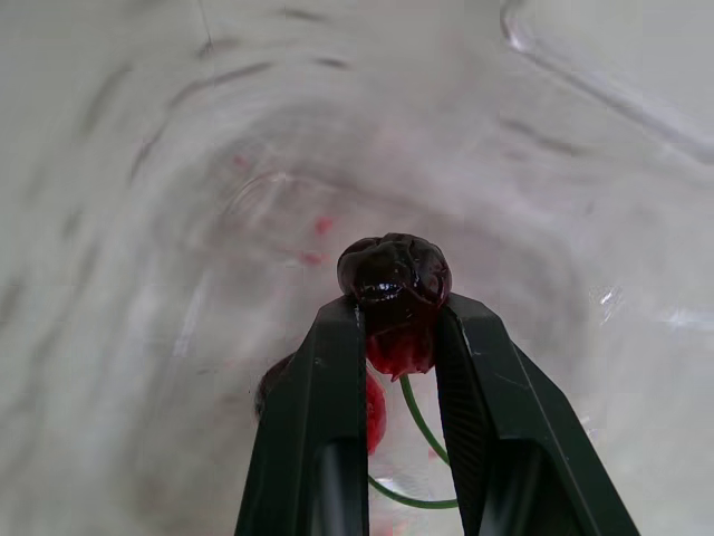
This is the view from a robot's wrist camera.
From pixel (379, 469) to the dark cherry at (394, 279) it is 0.063 metres.
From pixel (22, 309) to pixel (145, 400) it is 0.034 metres.
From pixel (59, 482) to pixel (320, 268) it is 0.082 metres.
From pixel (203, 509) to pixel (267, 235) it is 0.074 metres.
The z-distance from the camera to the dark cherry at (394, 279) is 0.087 metres.
